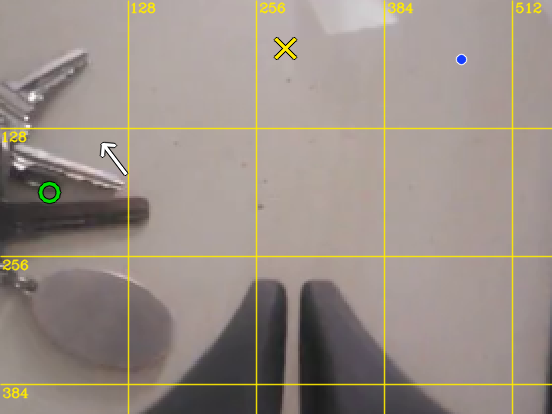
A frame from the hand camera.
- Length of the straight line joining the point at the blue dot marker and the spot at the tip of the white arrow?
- 145 millimeters
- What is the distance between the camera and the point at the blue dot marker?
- 266 millimeters
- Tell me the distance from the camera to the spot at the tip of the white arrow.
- 215 millimeters
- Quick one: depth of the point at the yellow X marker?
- 244 millimeters
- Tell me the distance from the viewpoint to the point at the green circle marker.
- 207 millimeters
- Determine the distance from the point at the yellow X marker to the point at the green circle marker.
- 97 millimeters
